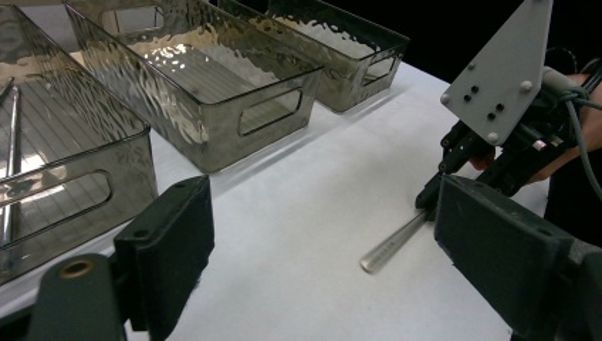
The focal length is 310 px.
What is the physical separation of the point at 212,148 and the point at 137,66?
0.108 meters

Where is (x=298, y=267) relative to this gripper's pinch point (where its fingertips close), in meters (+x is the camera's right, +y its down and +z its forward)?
(-0.011, 0.067, 0.123)

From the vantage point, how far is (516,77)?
0.613 feet

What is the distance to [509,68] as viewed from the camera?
0.189 meters

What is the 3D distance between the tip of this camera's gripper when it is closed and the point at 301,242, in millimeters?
150

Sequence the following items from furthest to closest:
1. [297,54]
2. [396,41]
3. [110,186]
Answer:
[396,41] → [297,54] → [110,186]

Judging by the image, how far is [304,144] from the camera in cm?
35.0

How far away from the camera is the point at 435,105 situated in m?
0.482

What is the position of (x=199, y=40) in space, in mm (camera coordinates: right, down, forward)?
(-150, -193, 454)

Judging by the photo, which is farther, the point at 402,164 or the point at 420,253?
the point at 402,164

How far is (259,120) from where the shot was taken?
0.362m

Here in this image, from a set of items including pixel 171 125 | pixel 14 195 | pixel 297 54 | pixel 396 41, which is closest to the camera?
pixel 14 195

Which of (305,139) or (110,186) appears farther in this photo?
(305,139)

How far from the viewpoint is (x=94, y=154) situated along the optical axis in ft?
0.595

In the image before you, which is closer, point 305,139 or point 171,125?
point 171,125

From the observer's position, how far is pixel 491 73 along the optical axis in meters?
0.196

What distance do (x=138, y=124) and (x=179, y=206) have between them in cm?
16.7

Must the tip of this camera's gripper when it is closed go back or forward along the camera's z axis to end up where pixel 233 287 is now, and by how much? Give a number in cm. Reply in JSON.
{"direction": "forward", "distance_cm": 10.2}

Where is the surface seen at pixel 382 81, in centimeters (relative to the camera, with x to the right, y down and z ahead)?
(12.0, -13.1, 45.4)

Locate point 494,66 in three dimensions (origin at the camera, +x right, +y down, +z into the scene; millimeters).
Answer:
(124, -67, 195)

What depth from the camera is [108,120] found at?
0.838 feet

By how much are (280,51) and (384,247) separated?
0.809 ft

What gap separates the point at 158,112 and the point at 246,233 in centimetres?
14.8

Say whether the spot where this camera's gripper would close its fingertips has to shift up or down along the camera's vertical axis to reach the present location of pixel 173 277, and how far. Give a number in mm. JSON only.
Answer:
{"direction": "down", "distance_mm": 17}

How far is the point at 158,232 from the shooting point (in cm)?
6.6

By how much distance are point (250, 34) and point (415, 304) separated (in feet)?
1.122

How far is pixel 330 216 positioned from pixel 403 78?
0.358m
